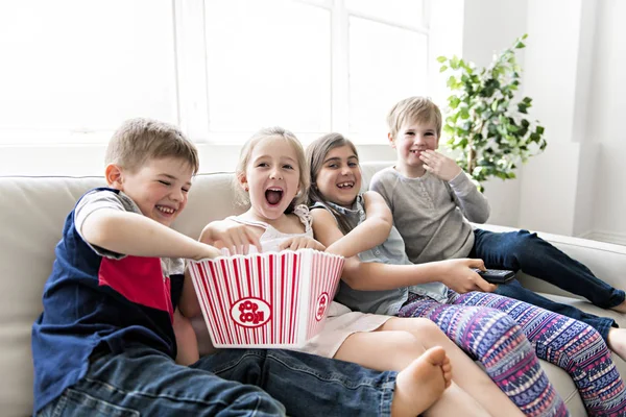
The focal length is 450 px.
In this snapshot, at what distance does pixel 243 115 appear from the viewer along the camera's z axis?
2324mm

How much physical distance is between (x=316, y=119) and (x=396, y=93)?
0.87 meters

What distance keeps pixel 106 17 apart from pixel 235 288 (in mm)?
1490

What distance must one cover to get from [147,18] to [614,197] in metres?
3.60

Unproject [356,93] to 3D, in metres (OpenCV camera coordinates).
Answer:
(0.29, -0.76, 2.97)

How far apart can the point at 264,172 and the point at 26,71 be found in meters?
1.09

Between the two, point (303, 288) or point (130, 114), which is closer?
point (303, 288)

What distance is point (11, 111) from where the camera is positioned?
1611 millimetres

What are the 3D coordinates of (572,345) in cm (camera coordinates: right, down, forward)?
(65, 34, 113)

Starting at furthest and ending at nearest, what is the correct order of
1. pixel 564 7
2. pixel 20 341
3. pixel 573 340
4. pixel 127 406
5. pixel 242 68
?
1. pixel 564 7
2. pixel 242 68
3. pixel 573 340
4. pixel 20 341
5. pixel 127 406

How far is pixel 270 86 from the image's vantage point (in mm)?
2469

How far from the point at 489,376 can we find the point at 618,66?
3.41 meters

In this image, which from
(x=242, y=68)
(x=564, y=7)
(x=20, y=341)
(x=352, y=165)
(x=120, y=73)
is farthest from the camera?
(x=564, y=7)

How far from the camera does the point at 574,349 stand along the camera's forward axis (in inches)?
44.2

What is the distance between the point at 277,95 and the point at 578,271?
1.72 metres

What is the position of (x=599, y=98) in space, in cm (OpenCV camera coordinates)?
(224, -86, 353)

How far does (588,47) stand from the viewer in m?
3.43

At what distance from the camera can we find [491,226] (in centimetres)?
182

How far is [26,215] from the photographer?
995mm

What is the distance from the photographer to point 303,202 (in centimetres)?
137

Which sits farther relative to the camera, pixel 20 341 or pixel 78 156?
pixel 78 156

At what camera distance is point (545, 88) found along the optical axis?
351 centimetres

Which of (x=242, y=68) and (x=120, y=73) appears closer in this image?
(x=120, y=73)
